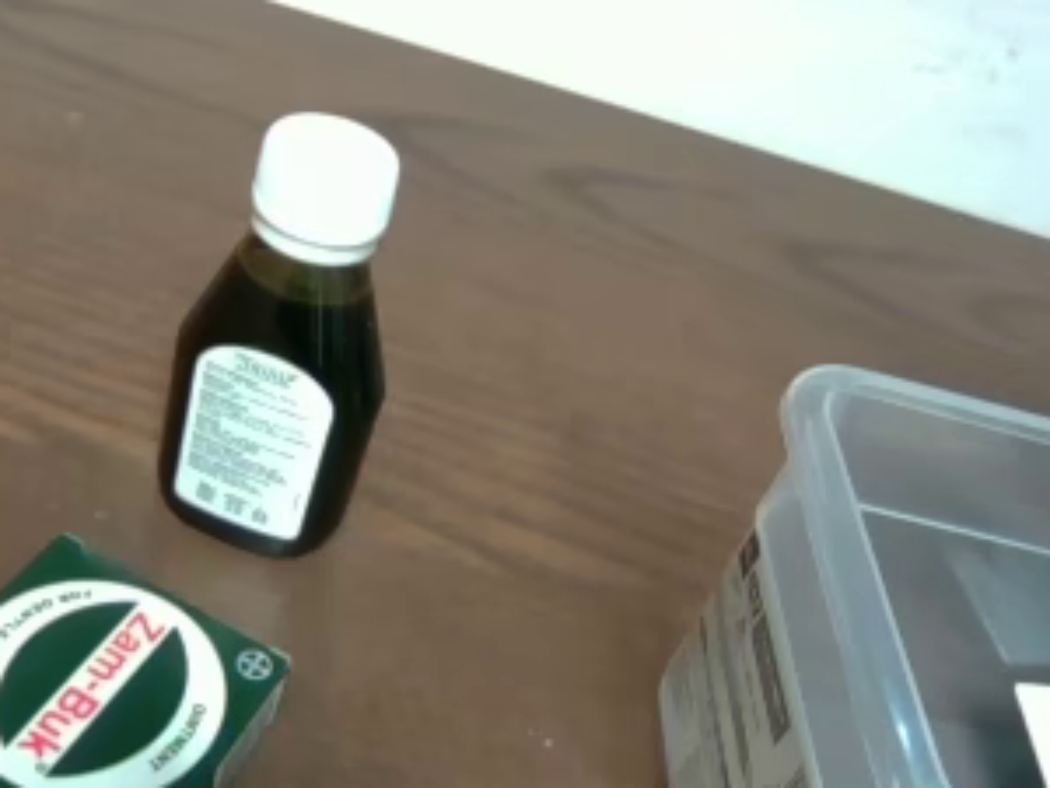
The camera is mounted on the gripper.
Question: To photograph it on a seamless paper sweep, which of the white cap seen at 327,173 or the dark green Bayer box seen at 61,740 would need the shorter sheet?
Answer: the white cap

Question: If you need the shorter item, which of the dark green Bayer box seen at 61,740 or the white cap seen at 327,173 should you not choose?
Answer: the dark green Bayer box

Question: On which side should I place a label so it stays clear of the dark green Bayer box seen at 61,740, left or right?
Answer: right

